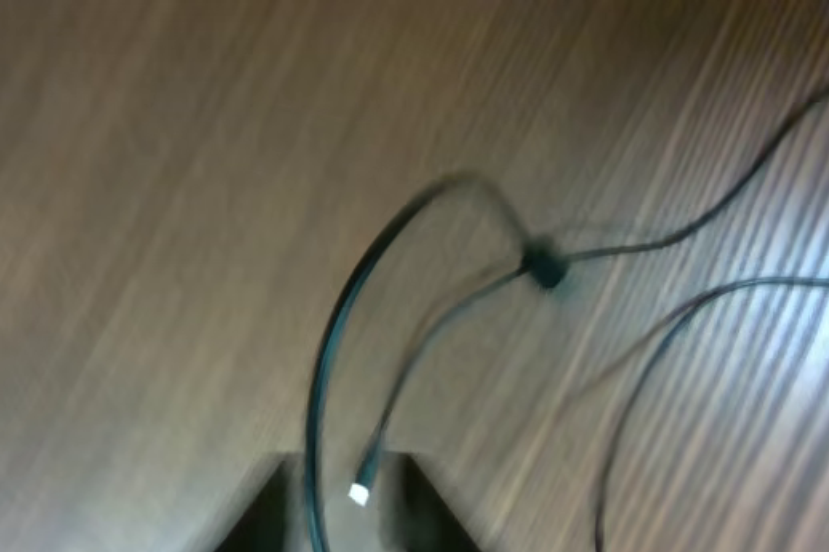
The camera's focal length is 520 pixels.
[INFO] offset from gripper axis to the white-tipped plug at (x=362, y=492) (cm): 0.6 to the right, 16.0 down
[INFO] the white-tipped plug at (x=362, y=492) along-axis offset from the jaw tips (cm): 15.0
